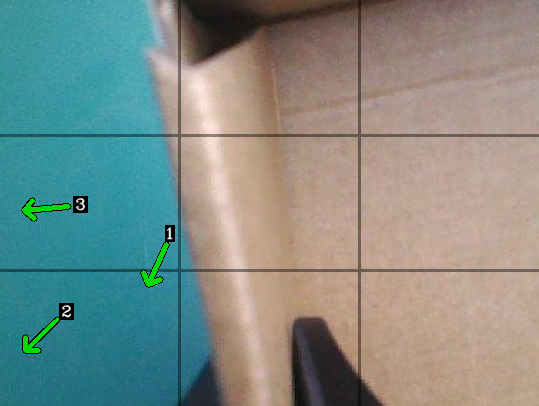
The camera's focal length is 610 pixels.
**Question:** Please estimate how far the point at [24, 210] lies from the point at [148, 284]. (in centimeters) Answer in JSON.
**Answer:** {"value_cm": 8.3}

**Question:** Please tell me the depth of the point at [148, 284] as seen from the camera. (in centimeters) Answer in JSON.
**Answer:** {"value_cm": 32.8}

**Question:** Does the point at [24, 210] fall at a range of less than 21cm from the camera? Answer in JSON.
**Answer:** {"value": false}

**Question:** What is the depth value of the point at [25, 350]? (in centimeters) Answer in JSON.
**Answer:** {"value_cm": 32.5}

